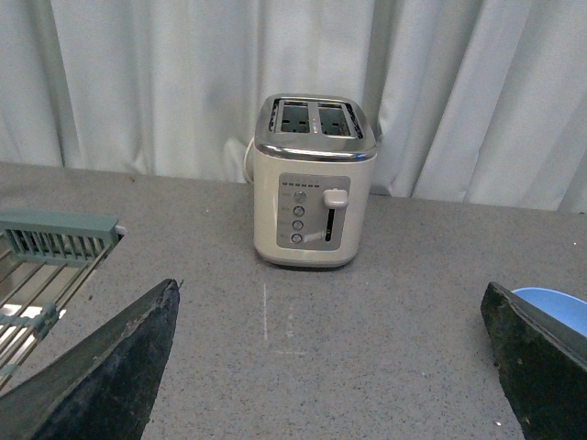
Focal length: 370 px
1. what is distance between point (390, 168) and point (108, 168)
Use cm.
56.1 cm.
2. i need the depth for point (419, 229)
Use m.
0.633 m.
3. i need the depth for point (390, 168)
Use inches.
26.8 in.
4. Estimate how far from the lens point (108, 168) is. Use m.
0.744 m.
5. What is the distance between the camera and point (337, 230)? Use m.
0.470 m.
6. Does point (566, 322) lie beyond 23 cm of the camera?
Yes.
